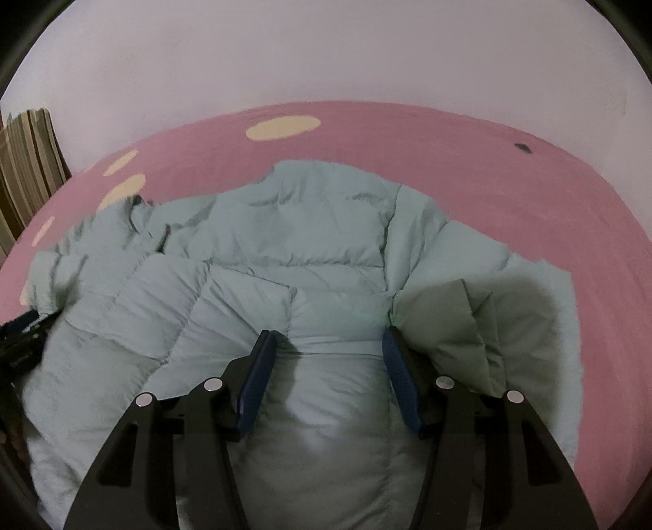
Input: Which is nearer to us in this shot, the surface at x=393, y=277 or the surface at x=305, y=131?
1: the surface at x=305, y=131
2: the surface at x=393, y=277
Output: 2: the surface at x=393, y=277
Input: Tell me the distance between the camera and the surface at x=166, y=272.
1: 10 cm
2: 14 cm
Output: 2: 14 cm
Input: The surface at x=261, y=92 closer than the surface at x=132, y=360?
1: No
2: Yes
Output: 1: No
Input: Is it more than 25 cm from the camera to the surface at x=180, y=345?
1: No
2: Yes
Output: 1: No
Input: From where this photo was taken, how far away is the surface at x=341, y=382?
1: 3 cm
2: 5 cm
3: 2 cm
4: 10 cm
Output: 4: 10 cm
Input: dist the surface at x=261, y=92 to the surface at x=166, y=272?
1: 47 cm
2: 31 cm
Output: 1: 47 cm
